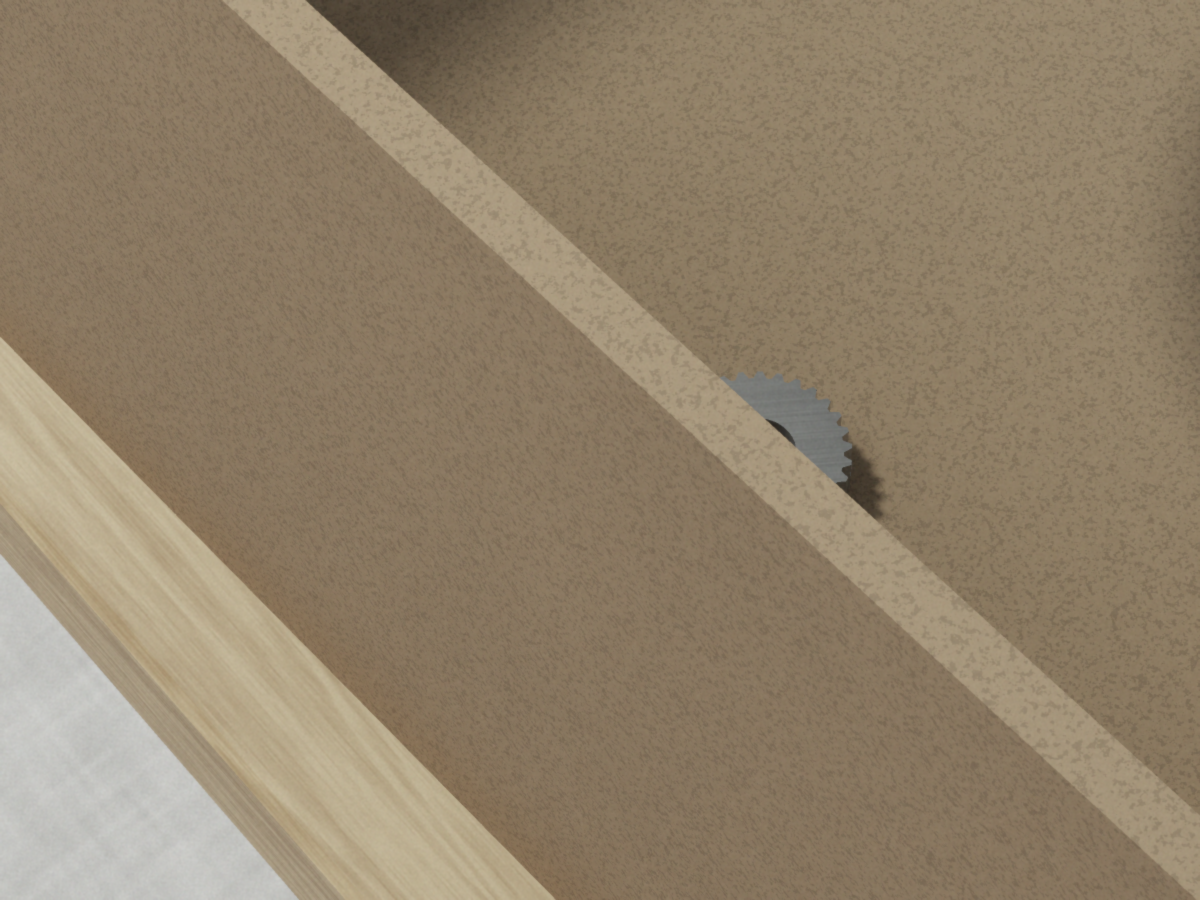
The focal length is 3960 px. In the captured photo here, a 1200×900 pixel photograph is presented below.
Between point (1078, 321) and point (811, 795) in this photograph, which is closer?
point (811, 795)

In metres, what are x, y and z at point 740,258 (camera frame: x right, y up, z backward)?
(0.024, 0.032, -0.665)

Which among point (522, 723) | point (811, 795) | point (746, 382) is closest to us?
point (811, 795)

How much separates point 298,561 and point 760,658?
144 mm

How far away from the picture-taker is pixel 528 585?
527 millimetres

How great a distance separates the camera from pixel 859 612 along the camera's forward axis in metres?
0.443

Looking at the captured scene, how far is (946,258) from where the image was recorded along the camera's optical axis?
2.179ft

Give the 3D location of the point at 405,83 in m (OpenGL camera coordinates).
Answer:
(-0.034, 0.063, -0.685)

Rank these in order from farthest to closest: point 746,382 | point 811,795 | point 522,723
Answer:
point 746,382 → point 522,723 → point 811,795

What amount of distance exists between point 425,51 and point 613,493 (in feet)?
0.731

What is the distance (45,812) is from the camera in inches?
54.07

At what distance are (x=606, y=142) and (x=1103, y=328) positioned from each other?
91 millimetres

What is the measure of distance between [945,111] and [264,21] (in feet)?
0.729

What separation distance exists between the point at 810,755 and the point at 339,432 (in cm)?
10.0

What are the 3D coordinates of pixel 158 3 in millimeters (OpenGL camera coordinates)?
(-56, 57, -502)

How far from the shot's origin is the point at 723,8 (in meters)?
0.693

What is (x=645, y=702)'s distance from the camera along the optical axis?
519mm

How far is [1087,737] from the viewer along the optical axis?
42.9 centimetres

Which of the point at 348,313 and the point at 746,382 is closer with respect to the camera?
the point at 348,313

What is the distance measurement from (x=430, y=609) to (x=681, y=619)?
85 millimetres

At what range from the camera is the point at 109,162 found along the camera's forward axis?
1.831ft

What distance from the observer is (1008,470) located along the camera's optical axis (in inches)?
25.28
